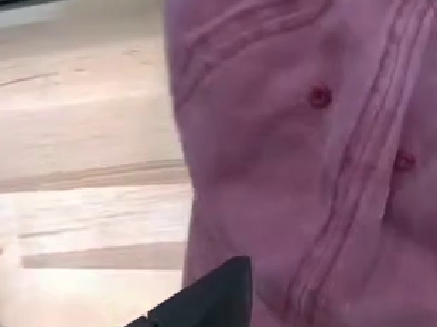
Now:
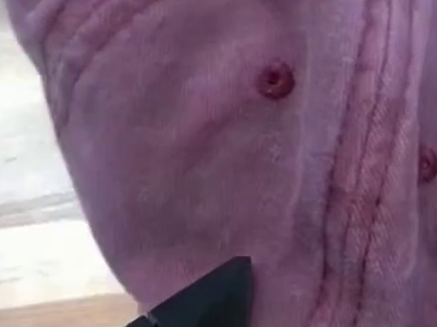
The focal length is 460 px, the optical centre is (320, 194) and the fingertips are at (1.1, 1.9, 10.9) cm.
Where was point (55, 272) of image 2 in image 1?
[116, 224]
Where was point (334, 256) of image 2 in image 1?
[339, 202]
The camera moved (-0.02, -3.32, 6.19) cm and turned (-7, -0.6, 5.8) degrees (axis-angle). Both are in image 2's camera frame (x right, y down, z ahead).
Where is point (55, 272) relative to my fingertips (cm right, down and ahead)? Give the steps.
In image 1: (116, 224)
Lens distortion: small
With the camera's turn undone = (116, 224) rotated by (7, 0.6, -5.8) degrees = (124, 188)
Shift in y = 188 - 272 = -84 px
Pixels from centre = 188 - 194 = -6 px
Depth = (focal length · move down - pixels from centre · move ahead) / shift = (460 · (-3.32) - (-6) · 6.19) / (-84) = (-1527.2 - (-37.14)) / (-84) = -1490.06 / (-84) = 17.7 cm
Right of the camera = (x - centre x) · depth / focal length = (55 - 320) · 17.7 / 460 = -10.2 cm
Down from the camera = (y - centre y) · depth / focal length = (272 - 194) · 17.7 / 460 = 3.0 cm
From the fingertips = (right, down, depth) - fingertips = (-10.2, 3.0, 17.7) - (1.1, 1.9, 10.9) = (-11.3, 1.1, 6.8) cm
If I closed now, would that point be between the fingertips? no
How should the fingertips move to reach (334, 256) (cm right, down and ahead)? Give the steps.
In image 1: (339, 202)
Lens distortion: small
With the camera's turn undone = (339, 202) rotated by (7, 0.6, -5.8) degrees = (342, 143)
Shift in y = 143 - 256 = -113 px
Pixels from centre = 143 - 194 = -51 px
Depth = (focal length · move down - pixels from centre · move ahead) / shift = (460 · (-3.32) - (-51) · 6.19) / (-113) = (-1527.2 - (-315.69)) / (-113) = -1211.51 / (-113) = 10.7 cm
Right of the camera = (x - centre x) · depth / focal length = (334 - 320) · 10.7 / 460 = 0.3 cm
Down from the camera = (y - centre y) · depth / focal length = (256 - 194) · 10.7 / 460 = 1.4 cm
From the fingertips = (right, down, depth) - fingertips = (0.3, 1.4, 10.7) - (1.1, 1.9, 10.9) = (-0.8, -0.5, -0.2) cm
If I closed now, would that point be between the fingertips? yes
